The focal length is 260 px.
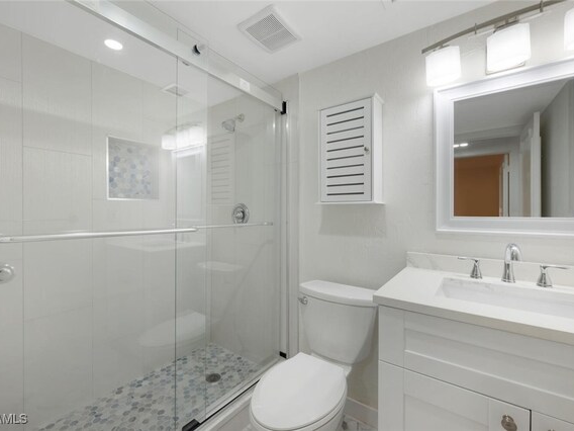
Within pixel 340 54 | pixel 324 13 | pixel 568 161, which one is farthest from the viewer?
pixel 340 54

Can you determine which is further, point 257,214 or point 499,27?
point 257,214

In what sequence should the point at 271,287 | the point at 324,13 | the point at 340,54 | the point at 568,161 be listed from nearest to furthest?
the point at 568,161
the point at 324,13
the point at 340,54
the point at 271,287

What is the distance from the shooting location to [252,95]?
1.68 m

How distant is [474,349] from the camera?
805 mm

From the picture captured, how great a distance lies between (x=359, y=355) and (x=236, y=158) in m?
1.36

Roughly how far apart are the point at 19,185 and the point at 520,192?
214cm

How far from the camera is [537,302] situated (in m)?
1.02

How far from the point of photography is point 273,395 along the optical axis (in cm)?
105

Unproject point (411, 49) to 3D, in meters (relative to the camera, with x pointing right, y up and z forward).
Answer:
(0.68, 0.91, 1.42)

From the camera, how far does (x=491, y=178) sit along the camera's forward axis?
4.13 ft

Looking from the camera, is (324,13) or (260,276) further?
(260,276)

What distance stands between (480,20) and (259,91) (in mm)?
1211

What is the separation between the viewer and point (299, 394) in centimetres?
106

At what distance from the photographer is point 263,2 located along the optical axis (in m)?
1.21

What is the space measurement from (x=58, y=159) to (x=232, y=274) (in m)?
1.12

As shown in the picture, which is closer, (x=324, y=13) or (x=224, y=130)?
(x=324, y=13)

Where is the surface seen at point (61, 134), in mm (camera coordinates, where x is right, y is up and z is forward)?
(-980, 352, 1081)

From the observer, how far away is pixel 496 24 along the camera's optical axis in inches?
47.7

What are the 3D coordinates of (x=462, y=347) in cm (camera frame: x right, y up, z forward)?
(55, -42, 82)

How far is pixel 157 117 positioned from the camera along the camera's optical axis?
53.5 inches

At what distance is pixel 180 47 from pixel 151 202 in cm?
80

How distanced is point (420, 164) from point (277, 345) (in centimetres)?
156
